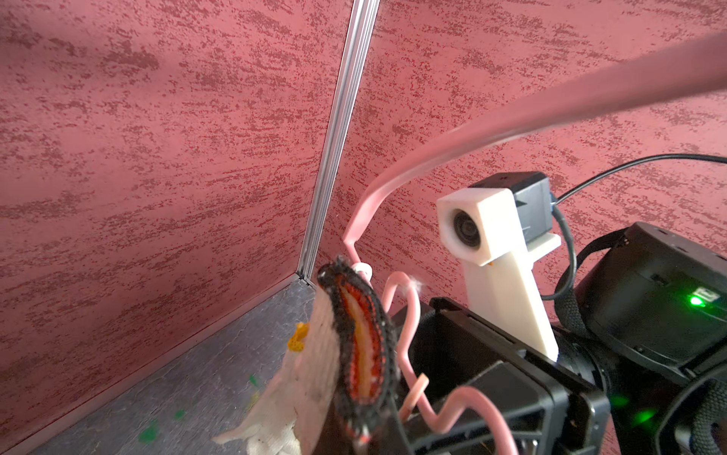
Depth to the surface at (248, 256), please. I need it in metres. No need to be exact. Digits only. 0.55
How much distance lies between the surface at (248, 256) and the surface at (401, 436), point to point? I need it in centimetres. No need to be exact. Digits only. 55
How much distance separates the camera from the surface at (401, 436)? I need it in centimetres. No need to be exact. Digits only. 6
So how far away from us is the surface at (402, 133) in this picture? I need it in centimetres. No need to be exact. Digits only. 52
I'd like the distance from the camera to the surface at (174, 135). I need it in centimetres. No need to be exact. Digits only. 32
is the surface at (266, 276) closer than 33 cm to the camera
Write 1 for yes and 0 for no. 0
